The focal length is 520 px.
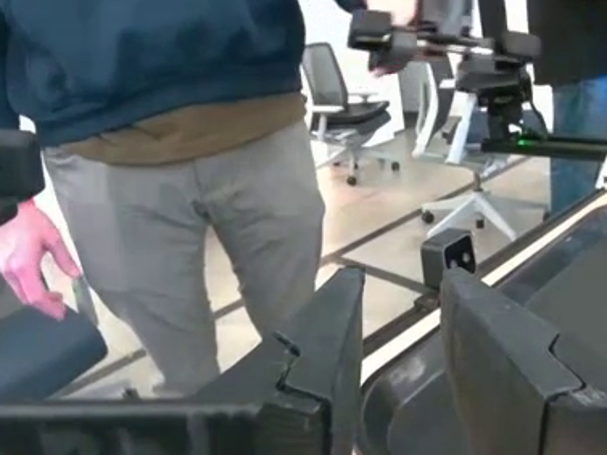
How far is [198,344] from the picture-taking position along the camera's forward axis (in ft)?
2.595

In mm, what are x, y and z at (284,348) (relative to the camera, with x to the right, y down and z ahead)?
(-2, 16, 72)

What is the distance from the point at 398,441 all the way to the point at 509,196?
8.216 ft

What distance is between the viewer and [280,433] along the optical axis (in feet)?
0.147

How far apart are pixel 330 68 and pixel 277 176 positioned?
2.569m

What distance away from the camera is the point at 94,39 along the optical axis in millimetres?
586

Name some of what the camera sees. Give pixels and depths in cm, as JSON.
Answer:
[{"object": "person", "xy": [156, 111], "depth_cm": 63.5}]

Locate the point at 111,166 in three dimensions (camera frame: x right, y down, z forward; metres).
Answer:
(-0.231, -0.076, 0.667)

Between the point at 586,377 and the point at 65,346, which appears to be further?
the point at 65,346

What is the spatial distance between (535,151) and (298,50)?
421 millimetres

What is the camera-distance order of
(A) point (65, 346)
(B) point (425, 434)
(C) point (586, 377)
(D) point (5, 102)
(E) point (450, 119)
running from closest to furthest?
(C) point (586, 377) → (B) point (425, 434) → (D) point (5, 102) → (A) point (65, 346) → (E) point (450, 119)

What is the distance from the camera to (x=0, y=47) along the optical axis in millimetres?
602

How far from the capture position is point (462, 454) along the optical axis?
30.5 centimetres

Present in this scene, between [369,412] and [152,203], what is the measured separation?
450 millimetres

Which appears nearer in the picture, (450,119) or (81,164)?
(81,164)

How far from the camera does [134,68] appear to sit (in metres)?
0.605

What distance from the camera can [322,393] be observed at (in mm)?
62

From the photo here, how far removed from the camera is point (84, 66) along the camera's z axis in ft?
1.951
